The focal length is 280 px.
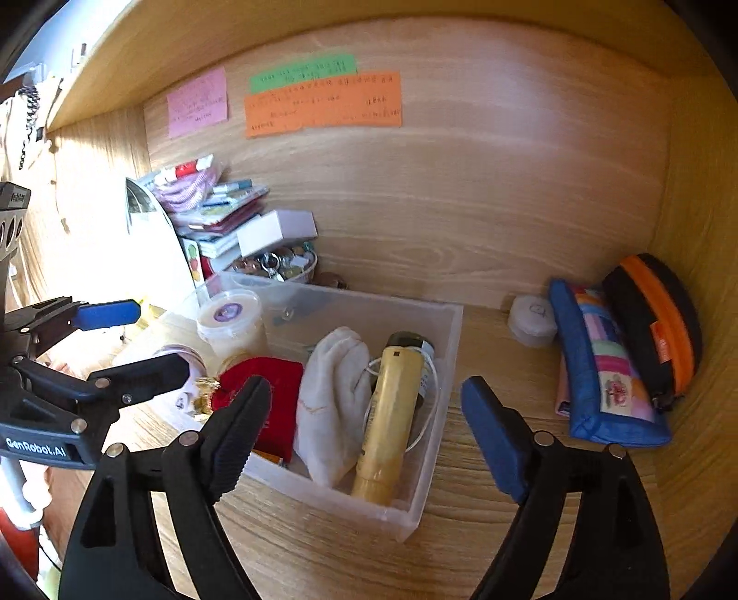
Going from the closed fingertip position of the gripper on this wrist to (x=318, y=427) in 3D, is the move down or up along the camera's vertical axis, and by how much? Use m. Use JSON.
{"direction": "down", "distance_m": 0.037}

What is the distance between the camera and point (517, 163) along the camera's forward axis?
9.40 inches

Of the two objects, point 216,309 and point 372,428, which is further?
point 216,309

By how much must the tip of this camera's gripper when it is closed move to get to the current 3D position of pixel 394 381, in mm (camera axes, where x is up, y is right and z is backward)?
(-7, 16, -35)

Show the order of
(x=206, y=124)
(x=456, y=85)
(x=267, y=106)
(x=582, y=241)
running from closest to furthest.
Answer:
(x=456, y=85)
(x=582, y=241)
(x=267, y=106)
(x=206, y=124)

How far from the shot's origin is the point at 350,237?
1.158ft

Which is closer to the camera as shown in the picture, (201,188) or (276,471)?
(276,471)

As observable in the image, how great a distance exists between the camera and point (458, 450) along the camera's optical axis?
0.643 ft

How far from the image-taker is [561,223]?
0.25 metres

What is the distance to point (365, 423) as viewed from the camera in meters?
0.17

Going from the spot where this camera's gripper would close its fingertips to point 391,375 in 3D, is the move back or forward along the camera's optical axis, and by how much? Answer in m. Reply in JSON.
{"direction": "forward", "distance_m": 0.036}

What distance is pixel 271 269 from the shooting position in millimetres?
320

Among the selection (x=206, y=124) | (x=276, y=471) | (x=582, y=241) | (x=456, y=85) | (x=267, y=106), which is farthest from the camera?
(x=206, y=124)

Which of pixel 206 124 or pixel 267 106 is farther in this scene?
pixel 206 124

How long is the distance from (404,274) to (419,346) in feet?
0.53

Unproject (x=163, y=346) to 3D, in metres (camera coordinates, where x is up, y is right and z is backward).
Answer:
(-0.034, -0.176, -0.203)

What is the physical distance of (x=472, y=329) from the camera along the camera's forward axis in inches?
12.28

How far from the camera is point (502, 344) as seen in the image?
0.952ft

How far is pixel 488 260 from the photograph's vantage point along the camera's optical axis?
1.019 feet

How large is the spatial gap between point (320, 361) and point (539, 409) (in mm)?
201

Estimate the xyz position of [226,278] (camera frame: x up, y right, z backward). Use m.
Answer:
(0.032, -0.154, -0.289)

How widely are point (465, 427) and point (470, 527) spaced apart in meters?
0.09

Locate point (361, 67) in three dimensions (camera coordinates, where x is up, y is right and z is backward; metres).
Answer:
(0.257, -0.005, -0.227)

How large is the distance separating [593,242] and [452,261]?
0.18 m

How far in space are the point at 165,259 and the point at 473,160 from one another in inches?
15.23

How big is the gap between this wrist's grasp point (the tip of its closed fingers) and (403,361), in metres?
0.04

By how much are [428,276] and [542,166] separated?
192 millimetres
